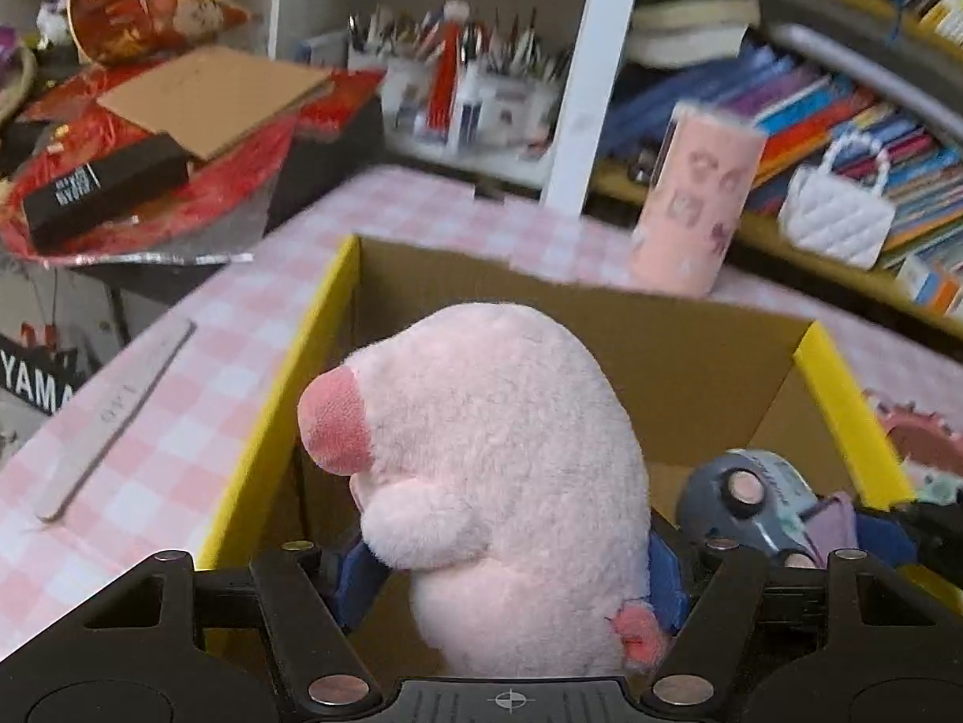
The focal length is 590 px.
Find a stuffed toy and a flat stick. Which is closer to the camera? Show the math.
Stuffed toy: pixel (504, 485), depth ~ 11.8 cm
Flat stick: pixel (113, 418), depth ~ 29.3 cm
Compare the depths: 11.8 < 29.3
Closer to the camera: stuffed toy
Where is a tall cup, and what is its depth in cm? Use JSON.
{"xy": [693, 197], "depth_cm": 46.8}
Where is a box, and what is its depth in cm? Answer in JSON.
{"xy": [669, 335], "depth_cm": 29.0}
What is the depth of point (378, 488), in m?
0.12
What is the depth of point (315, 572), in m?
0.10
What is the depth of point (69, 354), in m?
1.03
